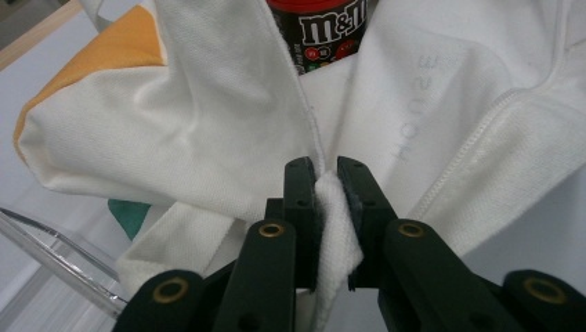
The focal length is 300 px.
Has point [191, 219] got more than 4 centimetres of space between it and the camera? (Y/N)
Y.
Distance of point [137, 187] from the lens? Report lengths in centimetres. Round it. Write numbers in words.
Twelve centimetres.
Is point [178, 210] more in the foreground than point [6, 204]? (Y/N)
Y.
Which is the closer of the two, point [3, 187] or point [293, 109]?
Point [293, 109].
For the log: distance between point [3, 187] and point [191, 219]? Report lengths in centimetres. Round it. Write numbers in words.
Twenty centimetres.
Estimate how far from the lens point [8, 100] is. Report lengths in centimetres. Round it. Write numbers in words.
Twenty-seven centimetres.
